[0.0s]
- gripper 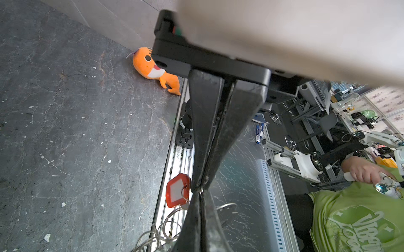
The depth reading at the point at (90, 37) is 55.4 cm.
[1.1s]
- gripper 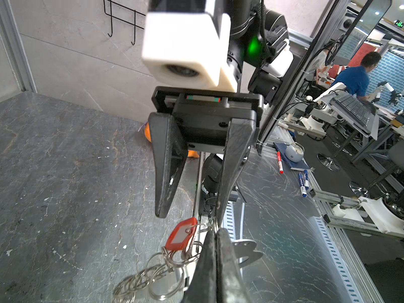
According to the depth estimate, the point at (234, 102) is 14.4 cm from the camera.
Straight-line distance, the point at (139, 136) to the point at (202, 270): 68.0 cm.
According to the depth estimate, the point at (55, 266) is 37.8 cm from the camera.
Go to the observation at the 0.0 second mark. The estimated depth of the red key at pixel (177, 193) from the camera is 11.9 cm.
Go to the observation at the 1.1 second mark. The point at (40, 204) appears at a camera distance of 44.9 cm.
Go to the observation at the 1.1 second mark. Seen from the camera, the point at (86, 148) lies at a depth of 59.6 cm.
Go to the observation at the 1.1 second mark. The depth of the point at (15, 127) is 58.7 cm.
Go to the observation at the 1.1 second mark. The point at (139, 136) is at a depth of 69.8 cm.
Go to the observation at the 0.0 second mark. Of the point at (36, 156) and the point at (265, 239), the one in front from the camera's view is the point at (36, 156).
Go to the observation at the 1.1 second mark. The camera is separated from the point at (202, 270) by 7.1 cm.
